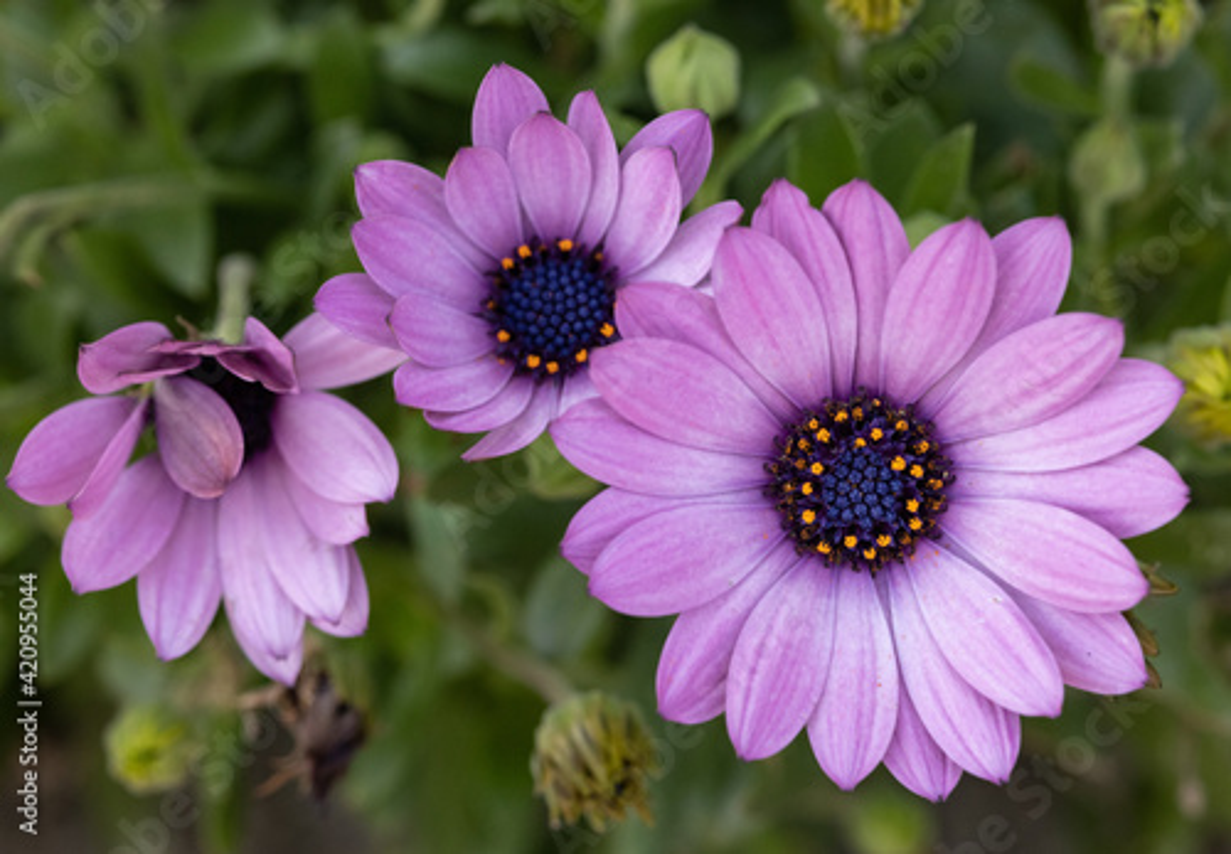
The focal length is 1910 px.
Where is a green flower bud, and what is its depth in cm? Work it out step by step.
Location: (594, 761)
Endpoints: (589, 695), (599, 830)
Span in pixels = sqrt((599 - 589)^2 + (830 - 695)^2) = 135 px
Physical span ≈ 1.3 cm
Distance = focal length * physical span / span in pixels = 1910 * 1.3 / 135 = 18.4 cm
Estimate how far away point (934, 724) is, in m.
0.160
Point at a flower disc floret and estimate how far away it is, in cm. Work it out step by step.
Location: (860, 481)
Endpoints: (766, 486), (951, 481)
Span in pixels = sqrt((951 - 766)^2 + (486 - 481)^2) = 185 px
Physical span ≈ 1.7 cm
Distance = focal length * physical span / span in pixels = 1910 * 1.7 / 185 = 17.6 cm
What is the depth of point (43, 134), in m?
0.228
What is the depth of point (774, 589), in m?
0.167
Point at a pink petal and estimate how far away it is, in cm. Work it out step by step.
Location: (1094, 490)
Endpoints: (954, 483), (1187, 495)
Span in pixels = sqrt((1187 - 954)^2 + (495 - 483)^2) = 233 px
Physical span ≈ 1.9 cm
Distance = focal length * physical span / span in pixels = 1910 * 1.9 / 233 = 15.6 cm
